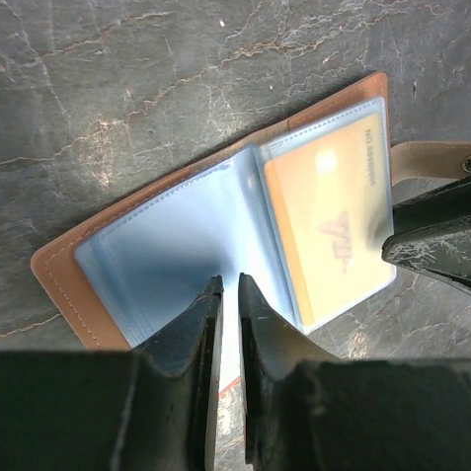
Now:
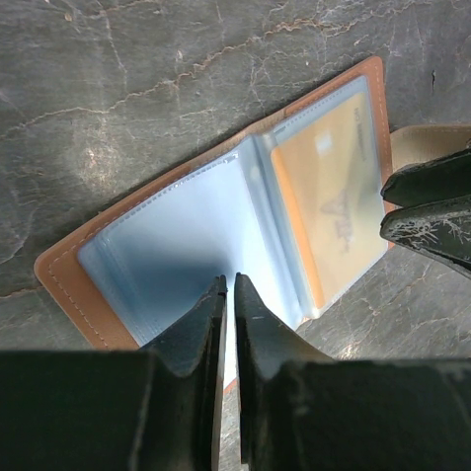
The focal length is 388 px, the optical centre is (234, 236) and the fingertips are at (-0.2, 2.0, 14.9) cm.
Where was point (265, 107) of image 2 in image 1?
[226, 136]
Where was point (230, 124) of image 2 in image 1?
[190, 157]
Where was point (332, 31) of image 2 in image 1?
[297, 51]
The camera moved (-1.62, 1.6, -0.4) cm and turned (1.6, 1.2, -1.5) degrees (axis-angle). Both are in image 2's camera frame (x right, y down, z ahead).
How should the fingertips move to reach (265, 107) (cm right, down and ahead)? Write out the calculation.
Match in image 1: (226, 136)
Lens distortion: small
Without the rotation = (226, 136) rotated by (-1.6, -1.2, 1.5) degrees = (220, 147)
Disparity in x = 220 - 265 = -45 px
Pixels from centre = 220 - 234 = -14 px
Depth = (focal length · move right - pixels from centre · move ahead) / disparity = (388 · (-1.62) - (-14) · (-0.4)) / (-45) = (-628.56 - 5.6) / (-45) = -634.16 / (-45) = 14.1 cm
Right of the camera = (x - centre x) · depth / focal length = (265 - 234) · 14.1 / 388 = 1.1 cm
Down from the camera = (y - centre y) · depth / focal length = (107 - 236) · 14.1 / 388 = -4.7 cm
From the fingertips = (right, down, depth) - fingertips = (1.1, -4.7, 14.1) - (-0.2, 2.0, 14.9) = (1.3, -6.7, -0.8) cm
If I closed now, would that point be between the fingertips? no
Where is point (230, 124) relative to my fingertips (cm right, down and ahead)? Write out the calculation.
Match in image 1: (190, 157)
Lens distortion: small
Without the rotation = (190, 157) rotated by (-1.6, -1.2, 1.5) degrees = (184, 167)
Disparity in x = 184 - 230 = -46 px
Pixels from centre = 184 - 234 = -50 px
Depth = (focal length · move right - pixels from centre · move ahead) / disparity = (388 · (-1.62) - (-50) · (-0.4)) / (-46) = (-628.56 - 20) / (-46) = -648.56 / (-46) = 14.1 cm
Right of the camera = (x - centre x) · depth / focal length = (230 - 234) · 14.1 / 388 = -0.1 cm
Down from the camera = (y - centre y) · depth / focal length = (124 - 236) · 14.1 / 388 = -4.1 cm
From the fingertips = (right, down, depth) - fingertips = (-0.1, -4.1, 14.1) - (-0.2, 2.0, 14.9) = (0.1, -6.1, -0.8) cm
If I closed now, would that point be between the fingertips? no
